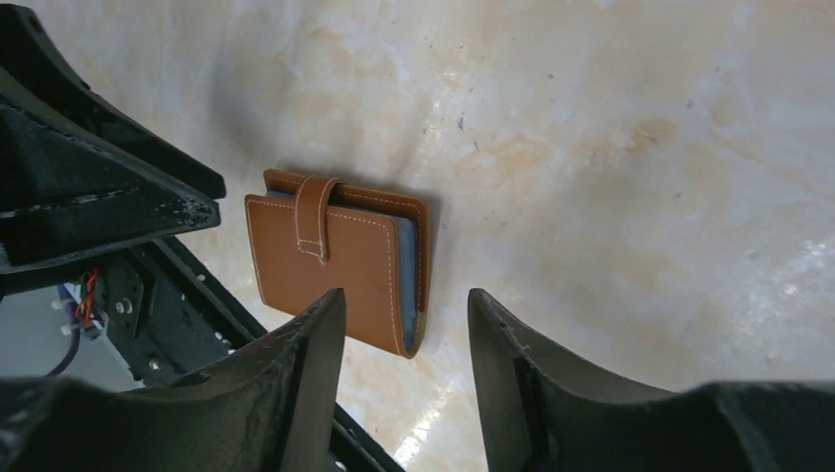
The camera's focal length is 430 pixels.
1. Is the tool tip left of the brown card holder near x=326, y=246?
No
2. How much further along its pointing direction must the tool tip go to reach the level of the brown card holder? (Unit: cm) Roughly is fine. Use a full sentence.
For the fingertips to be even with the brown card holder, the arm must advance 5 centimetres.
